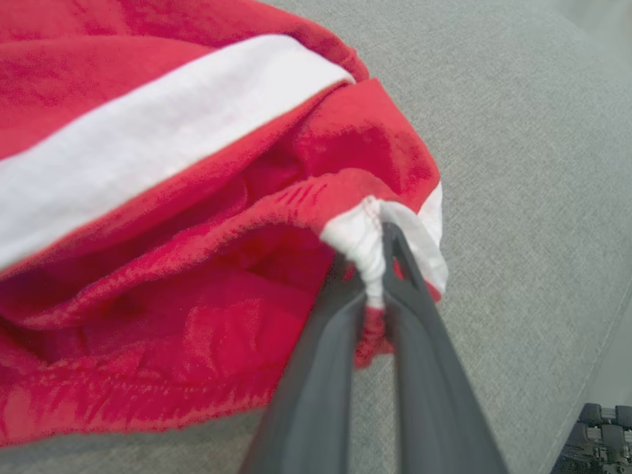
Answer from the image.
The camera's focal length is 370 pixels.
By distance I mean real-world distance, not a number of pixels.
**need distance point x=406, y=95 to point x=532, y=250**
Roughly 0.120 meters

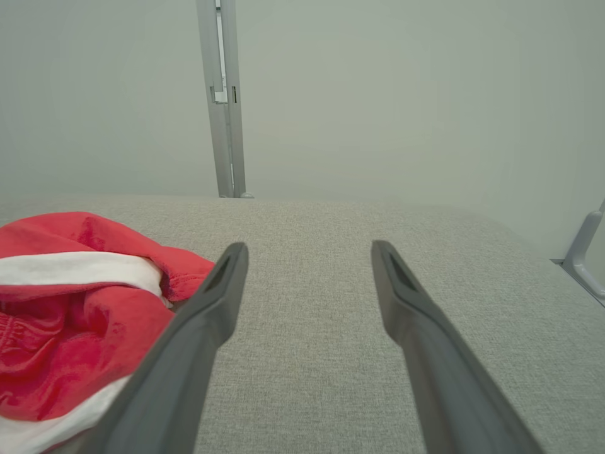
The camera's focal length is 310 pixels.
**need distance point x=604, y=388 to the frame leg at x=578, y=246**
Roughly 0.859 meters

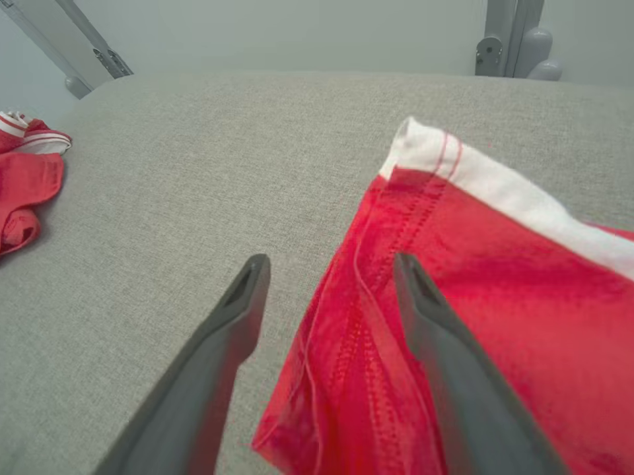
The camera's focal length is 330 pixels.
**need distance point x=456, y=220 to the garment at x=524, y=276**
Roughly 0.040 meters

